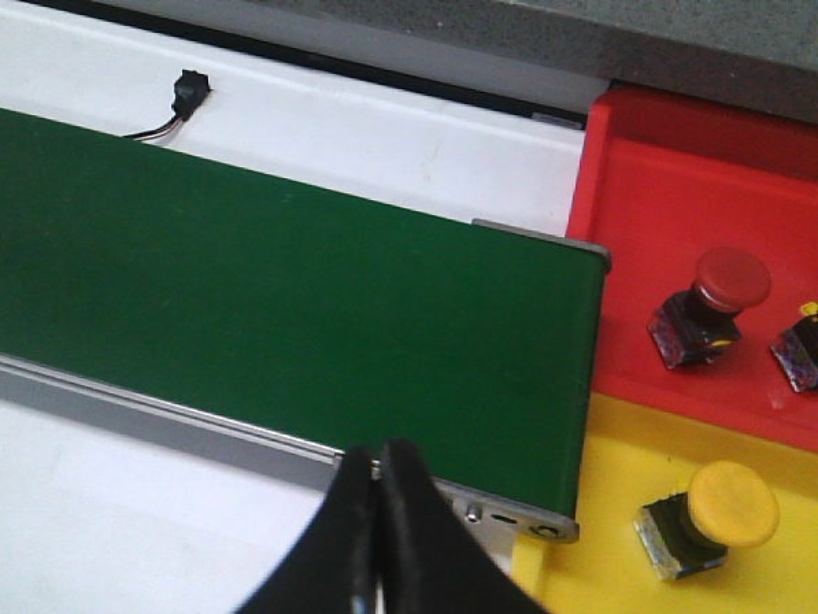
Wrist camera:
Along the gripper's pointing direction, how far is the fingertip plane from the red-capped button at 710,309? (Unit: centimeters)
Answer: roughly 24.3 cm
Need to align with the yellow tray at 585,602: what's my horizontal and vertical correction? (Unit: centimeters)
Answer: 10.0 cm to the right, 18.2 cm down
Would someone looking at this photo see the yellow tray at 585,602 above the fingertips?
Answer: no
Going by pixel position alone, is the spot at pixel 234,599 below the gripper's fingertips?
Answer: yes
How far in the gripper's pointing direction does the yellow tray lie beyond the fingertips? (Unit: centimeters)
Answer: roughly 16.9 cm
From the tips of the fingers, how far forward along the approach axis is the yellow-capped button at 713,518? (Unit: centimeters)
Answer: roughly 14.2 cm
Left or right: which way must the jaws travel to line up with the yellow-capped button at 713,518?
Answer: right
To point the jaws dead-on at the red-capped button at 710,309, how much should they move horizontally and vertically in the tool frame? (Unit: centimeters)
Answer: 17.3 cm to the right, 5.4 cm down
